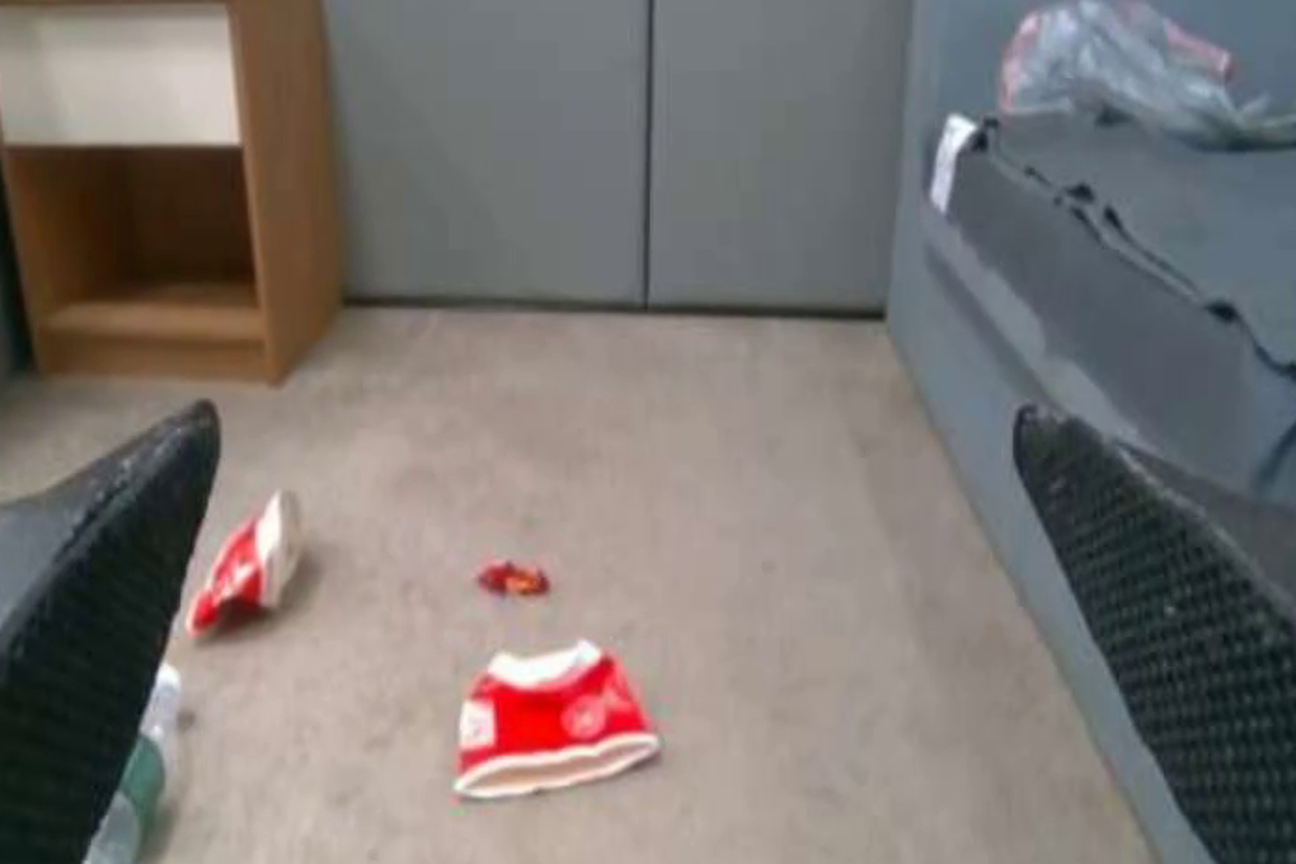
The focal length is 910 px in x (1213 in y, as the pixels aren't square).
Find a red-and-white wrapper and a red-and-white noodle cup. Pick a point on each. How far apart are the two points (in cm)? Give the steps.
Red-and-white wrapper: at (250, 561), depth ≈ 90.4 cm
Red-and-white noodle cup: at (553, 714), depth ≈ 75.4 cm
Gap across the image ≈ 31.0 cm
Depth gap = 90.4 - 75.4 = 15.0 cm
Total distance = √(gap across the image² + depth gap²) = √(31.0² + 15.0²) = 34.4 cm
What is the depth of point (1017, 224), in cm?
89.3
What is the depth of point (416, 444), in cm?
122.1
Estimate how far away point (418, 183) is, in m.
1.64
